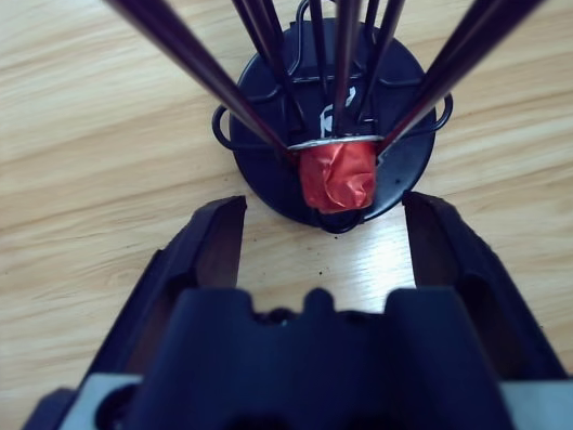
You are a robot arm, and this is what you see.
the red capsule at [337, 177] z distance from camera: 12.2 centimeters
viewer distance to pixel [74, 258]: 19.8 centimeters
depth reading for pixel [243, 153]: 17.7 centimeters
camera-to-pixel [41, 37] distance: 19.4 centimeters
